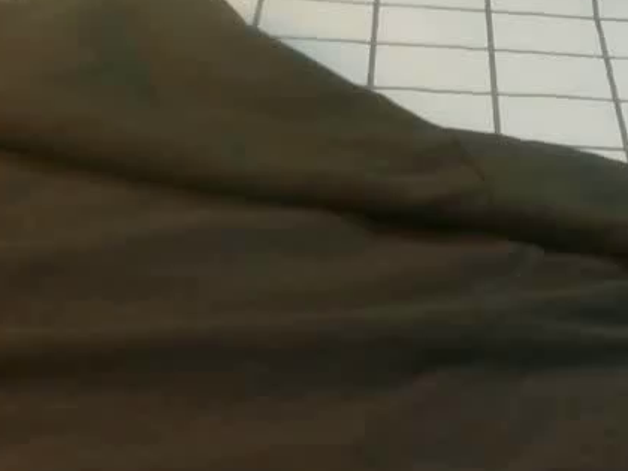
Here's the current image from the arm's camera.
farther from camera: the point at 598,283 than the point at 489,440? Yes or no?
yes

How far away from the viewer does the point at 459,180 sit? Roughly is fine.
45 cm

How far away from the viewer does the point at 157,458 sit? Roughly is fine.
36 cm

How far do you reckon the point at 459,180 is from the point at 567,396? Roughly is fine.
10 cm

is the point at 491,432 more distant from the lens than the point at 248,136
Yes or no?
no

depth from camera for the point at 567,396
Roughly is fine.
37 cm

